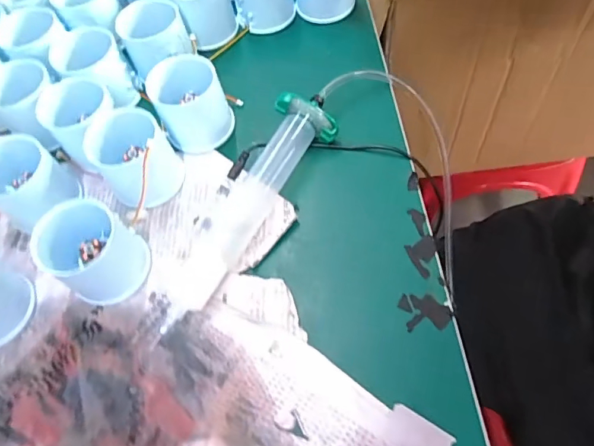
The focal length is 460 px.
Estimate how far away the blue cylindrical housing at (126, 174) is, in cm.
33.3
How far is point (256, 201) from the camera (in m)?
0.304
